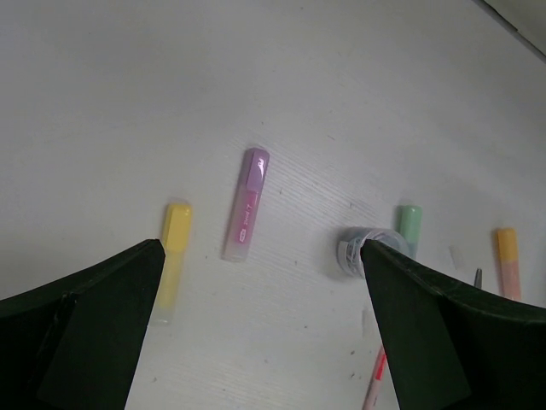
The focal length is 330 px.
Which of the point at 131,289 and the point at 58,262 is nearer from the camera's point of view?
the point at 131,289

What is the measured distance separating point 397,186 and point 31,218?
1.267ft

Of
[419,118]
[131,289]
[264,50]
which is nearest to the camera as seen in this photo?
[131,289]

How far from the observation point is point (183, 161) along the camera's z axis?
1.086ft

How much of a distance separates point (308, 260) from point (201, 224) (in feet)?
0.408

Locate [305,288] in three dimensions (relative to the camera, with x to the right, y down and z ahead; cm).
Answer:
(3.4, 8.7, 37.3)

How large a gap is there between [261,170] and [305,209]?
69mm

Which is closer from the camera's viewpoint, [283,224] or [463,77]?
[283,224]

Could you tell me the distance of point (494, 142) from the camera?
46.0 centimetres

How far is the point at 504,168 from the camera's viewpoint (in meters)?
0.466

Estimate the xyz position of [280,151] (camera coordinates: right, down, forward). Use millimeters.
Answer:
(5, -63, 363)

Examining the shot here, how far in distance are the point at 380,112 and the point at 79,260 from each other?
362 mm

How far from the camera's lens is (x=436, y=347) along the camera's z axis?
0.083 meters

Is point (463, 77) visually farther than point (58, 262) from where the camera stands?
Yes

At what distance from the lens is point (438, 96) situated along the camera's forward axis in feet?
1.409

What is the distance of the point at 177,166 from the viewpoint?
329 mm

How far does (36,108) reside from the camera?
292 mm

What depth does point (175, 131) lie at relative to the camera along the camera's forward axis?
328 mm

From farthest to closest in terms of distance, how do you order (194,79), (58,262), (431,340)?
(194,79), (58,262), (431,340)

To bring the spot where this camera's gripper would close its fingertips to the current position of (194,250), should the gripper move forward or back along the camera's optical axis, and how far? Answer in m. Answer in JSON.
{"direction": "forward", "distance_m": 0.186}

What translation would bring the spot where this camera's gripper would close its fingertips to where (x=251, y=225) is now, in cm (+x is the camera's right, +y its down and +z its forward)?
(-1.9, 0.0, 19.4)

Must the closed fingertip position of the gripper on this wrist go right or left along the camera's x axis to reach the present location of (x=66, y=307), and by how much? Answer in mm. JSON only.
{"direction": "left", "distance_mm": 45}

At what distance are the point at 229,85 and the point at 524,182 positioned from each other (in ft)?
1.439

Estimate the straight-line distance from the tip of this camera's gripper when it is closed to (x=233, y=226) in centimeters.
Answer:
19.3

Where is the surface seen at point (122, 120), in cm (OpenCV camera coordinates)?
(-14.5, -8.4, 31.3)

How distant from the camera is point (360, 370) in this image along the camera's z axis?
39.5 cm

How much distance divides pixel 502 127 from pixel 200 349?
490 mm
